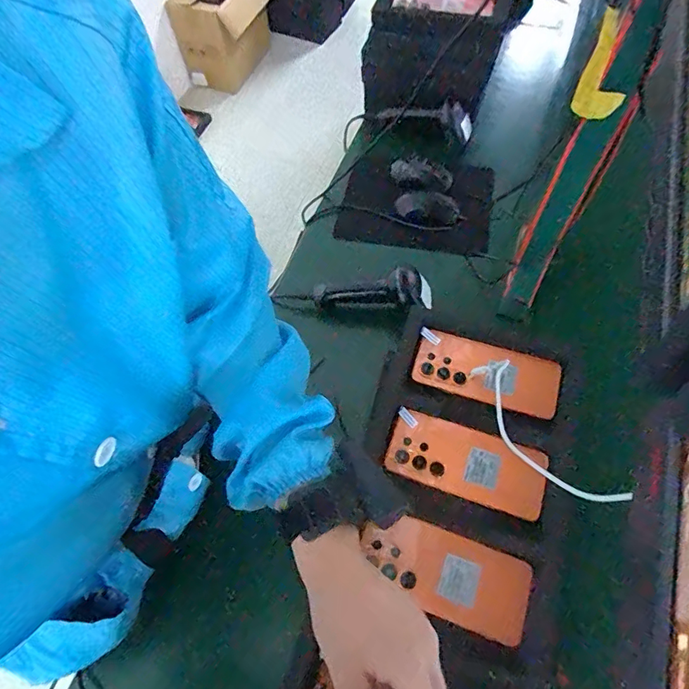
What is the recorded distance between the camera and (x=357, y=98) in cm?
215.5

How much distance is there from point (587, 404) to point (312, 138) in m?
1.982

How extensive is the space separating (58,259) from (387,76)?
32.08 inches

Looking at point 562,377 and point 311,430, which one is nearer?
point 311,430

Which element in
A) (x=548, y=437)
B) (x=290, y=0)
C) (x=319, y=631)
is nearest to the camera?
(x=319, y=631)

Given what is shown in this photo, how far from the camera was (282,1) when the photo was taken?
6.818 feet

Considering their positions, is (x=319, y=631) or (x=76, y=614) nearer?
(x=319, y=631)

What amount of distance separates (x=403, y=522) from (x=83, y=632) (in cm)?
31.2

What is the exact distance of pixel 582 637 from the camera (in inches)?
16.74

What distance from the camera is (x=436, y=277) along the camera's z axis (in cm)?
75.8

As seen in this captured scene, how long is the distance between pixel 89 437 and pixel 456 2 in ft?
2.879

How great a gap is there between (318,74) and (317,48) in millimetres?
122

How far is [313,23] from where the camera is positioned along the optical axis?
2.144m

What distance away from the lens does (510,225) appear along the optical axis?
2.492 feet

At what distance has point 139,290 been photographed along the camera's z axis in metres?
0.272

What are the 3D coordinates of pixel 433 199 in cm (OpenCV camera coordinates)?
(15.0, -24.6, 79.4)

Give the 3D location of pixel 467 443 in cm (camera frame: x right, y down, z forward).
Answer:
(13.9, 11.2, 53.1)

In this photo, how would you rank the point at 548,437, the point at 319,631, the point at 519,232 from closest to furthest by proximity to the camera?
the point at 319,631
the point at 548,437
the point at 519,232

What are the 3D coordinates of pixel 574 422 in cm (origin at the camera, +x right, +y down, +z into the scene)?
(25.5, 8.6, 52.1)

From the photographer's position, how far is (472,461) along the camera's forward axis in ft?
1.718

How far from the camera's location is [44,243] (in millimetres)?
218

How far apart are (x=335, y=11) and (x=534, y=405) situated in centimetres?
228.8

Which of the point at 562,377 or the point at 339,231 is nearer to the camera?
the point at 562,377
